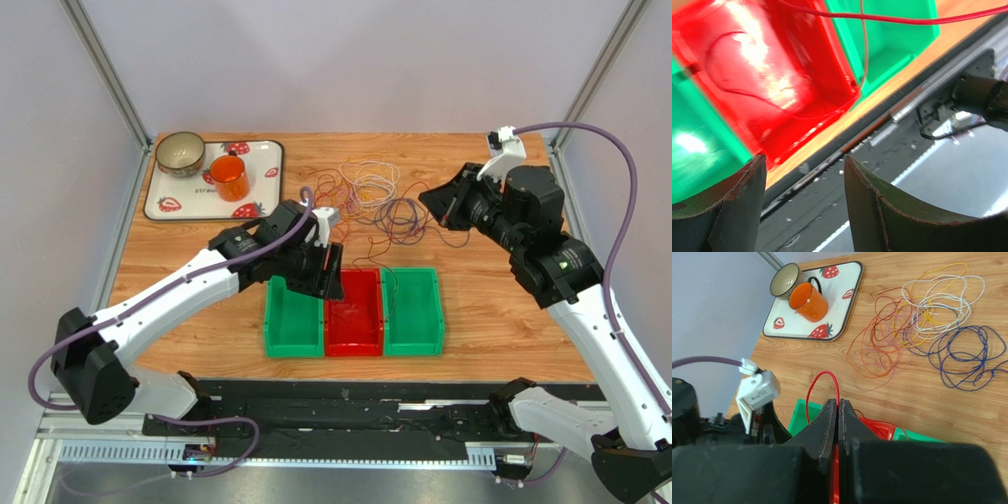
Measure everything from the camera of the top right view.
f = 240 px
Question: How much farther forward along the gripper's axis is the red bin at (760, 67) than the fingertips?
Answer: About 14.5 cm

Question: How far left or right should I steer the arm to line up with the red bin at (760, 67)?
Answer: 5.1 cm to the left

